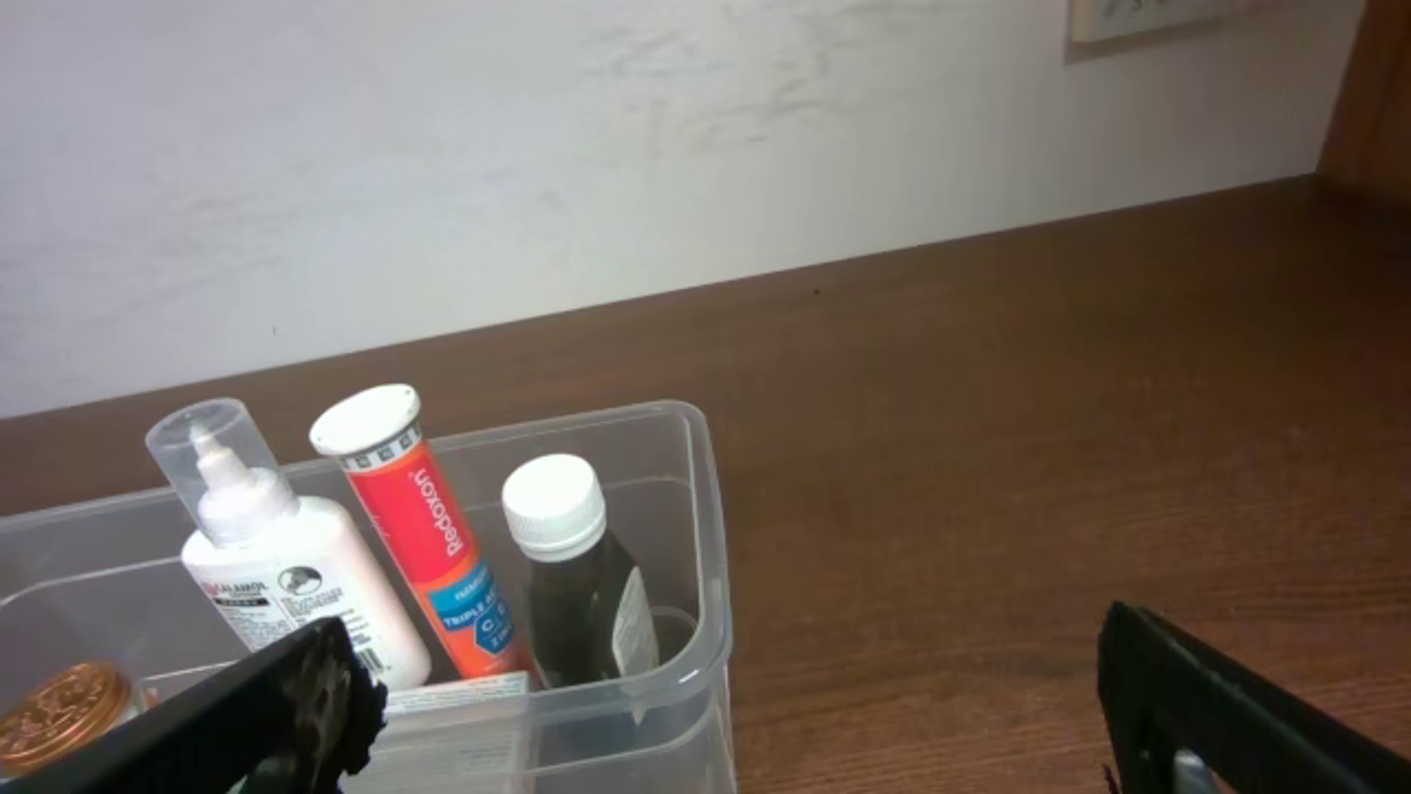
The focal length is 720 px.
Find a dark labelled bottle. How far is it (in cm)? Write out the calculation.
Pixel: (589, 609)
Endpoints: (531, 577), (630, 557)
Apparent size = sqrt((630 - 531)^2 + (577 - 557)^2) = 101 px
True size: about 3.4 cm
Distance = focal length * true size / apparent size = 720 * 3.4 / 101 = 24.2 cm
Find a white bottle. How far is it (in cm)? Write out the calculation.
Pixel: (276, 559)
Endpoints: (219, 608), (345, 511)
Apparent size = sqrt((345 - 219)^2 + (608 - 511)^2) = 159 px
True size: about 5.8 cm
Distance = focal length * true size / apparent size = 720 * 5.8 / 159 = 26.3 cm
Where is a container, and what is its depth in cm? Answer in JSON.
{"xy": [100, 596], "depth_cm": 31.1}
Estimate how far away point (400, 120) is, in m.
0.542
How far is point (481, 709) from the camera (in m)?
0.183
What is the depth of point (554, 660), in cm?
23.4
